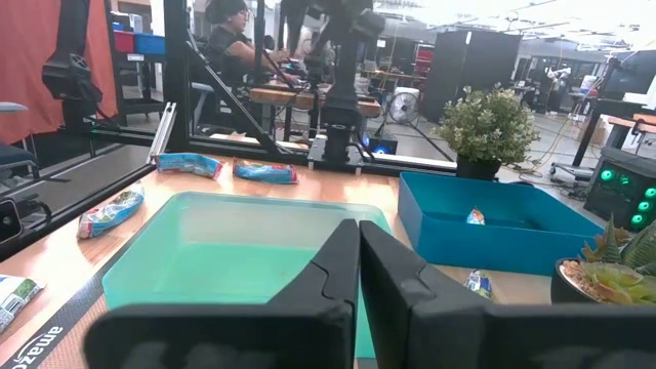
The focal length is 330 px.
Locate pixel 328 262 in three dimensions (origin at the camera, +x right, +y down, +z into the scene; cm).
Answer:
(0.0, 1.8, 7.6)

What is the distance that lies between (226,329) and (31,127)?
105.00 inches

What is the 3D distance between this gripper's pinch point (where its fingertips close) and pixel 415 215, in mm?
376

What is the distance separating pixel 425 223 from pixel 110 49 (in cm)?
336.3

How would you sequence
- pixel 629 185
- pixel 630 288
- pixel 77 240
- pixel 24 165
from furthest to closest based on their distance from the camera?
1. pixel 629 185
2. pixel 24 165
3. pixel 77 240
4. pixel 630 288

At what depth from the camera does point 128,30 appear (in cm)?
325.9

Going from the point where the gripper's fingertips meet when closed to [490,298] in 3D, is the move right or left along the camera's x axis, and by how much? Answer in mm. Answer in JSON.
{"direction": "right", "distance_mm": 164}

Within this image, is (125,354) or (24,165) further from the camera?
(24,165)

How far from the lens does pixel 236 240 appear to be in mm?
435

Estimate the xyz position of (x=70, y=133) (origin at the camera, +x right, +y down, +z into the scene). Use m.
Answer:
(-0.619, -0.122, 0.786)

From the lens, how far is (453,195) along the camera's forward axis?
60.0 cm

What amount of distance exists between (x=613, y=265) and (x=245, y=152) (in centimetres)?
67.0

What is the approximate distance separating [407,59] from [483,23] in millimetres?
845

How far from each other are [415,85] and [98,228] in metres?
3.786

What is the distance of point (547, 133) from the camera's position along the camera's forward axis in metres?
3.691

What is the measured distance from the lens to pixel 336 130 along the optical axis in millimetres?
750

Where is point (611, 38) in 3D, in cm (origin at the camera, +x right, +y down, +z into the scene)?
(284.4, -147.5, 331.4)

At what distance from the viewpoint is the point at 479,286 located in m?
0.366

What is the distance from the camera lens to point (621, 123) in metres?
3.066

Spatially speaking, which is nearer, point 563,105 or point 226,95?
point 226,95

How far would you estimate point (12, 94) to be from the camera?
1.852 metres

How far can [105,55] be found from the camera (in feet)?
9.144

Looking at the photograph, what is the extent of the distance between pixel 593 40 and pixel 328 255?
4524mm

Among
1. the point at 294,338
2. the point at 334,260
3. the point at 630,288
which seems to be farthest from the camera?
the point at 630,288

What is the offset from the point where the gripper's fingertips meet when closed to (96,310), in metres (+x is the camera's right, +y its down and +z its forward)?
(-0.225, 0.097, 0.195)

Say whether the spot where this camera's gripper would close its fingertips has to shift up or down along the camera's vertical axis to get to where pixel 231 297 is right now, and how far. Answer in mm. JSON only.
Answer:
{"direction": "down", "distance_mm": 97}
